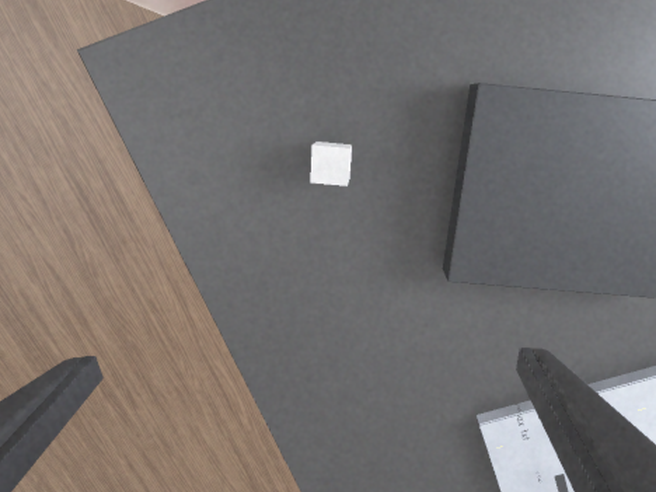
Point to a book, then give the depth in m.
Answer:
[653,402], 0.313 m

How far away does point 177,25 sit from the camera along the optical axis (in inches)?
10.70

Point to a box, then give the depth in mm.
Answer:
(579, 189), 251 mm

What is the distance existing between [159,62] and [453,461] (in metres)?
0.393

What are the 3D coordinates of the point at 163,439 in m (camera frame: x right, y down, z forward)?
(-0.483, 0.580, 1.326)

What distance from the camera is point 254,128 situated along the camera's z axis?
0.943 feet

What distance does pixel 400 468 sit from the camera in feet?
1.226

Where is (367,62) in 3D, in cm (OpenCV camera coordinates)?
(2.7, -11.9, 26.5)

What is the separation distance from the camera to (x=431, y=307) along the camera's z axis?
318 millimetres

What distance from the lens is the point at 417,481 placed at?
377 mm

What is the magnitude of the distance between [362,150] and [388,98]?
39 millimetres

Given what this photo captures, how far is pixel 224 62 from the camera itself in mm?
276

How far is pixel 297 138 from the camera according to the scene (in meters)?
0.286

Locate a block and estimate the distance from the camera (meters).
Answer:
[331,163], 0.265 meters

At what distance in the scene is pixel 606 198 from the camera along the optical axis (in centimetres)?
25.1

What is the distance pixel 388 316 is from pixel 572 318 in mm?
145

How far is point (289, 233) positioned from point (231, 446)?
120.2cm
